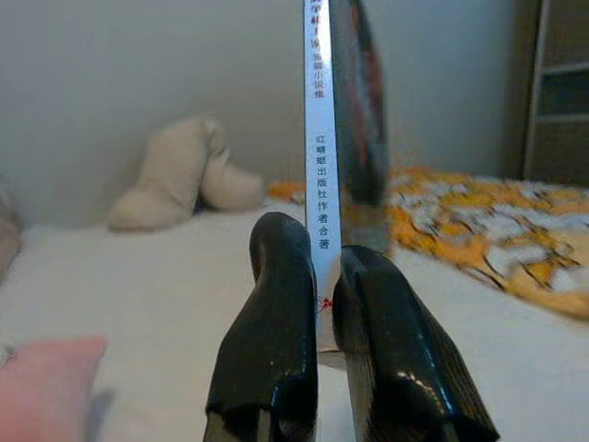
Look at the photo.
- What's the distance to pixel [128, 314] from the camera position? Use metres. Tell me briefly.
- From where the picture was taken, pixel [128, 314] is about 0.646 m away.
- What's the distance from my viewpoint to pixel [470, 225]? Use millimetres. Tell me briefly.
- In camera coordinates, pixel [470, 225] has a depth of 946 mm.
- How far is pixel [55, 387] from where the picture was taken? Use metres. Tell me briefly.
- The range from the camera to pixel [55, 387] is 0.323 m.
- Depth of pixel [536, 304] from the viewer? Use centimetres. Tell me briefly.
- The depth of pixel [536, 304] is 59.0 cm.
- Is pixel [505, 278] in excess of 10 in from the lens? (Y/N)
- Y
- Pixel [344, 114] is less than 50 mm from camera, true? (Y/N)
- N
